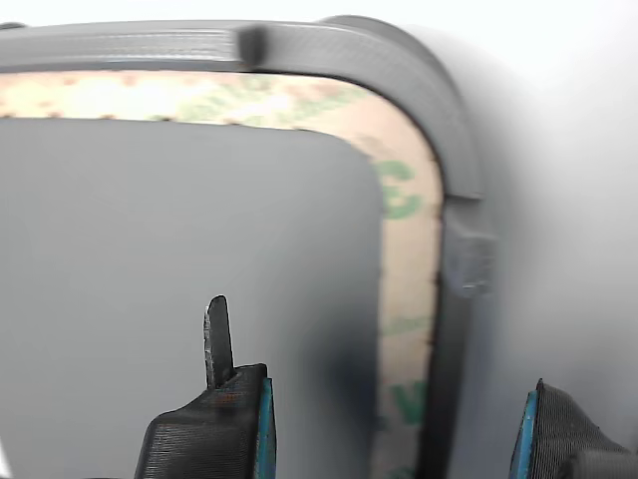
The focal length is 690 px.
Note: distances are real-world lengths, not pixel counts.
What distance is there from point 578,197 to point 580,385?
0.221 feet

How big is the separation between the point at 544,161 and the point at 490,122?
0.02 m

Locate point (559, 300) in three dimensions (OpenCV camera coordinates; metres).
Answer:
(0.071, 0.014, 0.204)

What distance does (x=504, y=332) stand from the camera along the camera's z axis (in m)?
0.21

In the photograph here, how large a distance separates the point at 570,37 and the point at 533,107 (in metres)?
0.02

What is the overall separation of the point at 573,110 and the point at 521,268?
0.05m

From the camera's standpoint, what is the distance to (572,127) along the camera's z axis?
181 millimetres

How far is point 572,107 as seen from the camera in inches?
7.03

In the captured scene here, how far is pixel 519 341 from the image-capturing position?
0.21m

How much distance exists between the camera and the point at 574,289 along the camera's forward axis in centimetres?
20.1

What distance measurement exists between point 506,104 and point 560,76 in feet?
0.06

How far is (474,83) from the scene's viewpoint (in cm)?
18.0

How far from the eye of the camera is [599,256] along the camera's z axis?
0.20 meters

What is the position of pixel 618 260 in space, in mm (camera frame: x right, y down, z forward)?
(89, 2, 195)

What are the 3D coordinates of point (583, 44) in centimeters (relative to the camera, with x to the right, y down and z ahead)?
(7.1, -5.9, 17.0)

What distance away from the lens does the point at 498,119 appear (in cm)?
18.3

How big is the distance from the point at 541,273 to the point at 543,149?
39 mm

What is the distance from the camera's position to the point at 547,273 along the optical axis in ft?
0.66
